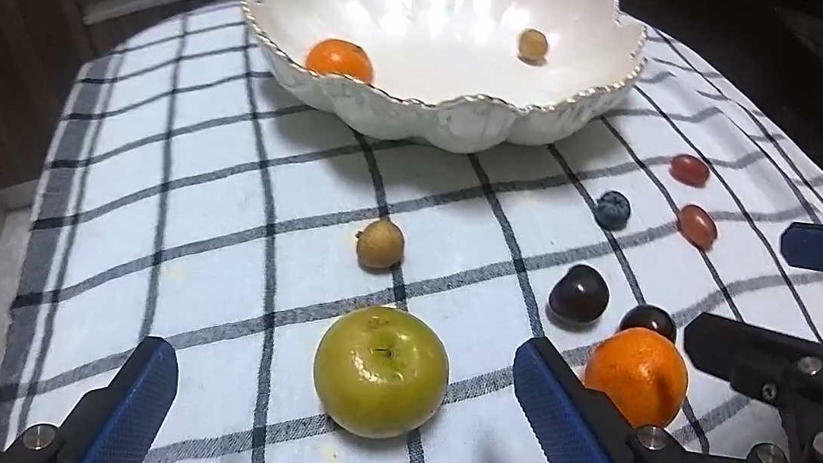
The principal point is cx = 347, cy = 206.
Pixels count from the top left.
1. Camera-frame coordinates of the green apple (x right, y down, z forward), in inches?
(0.4, 2.0, 5.7)
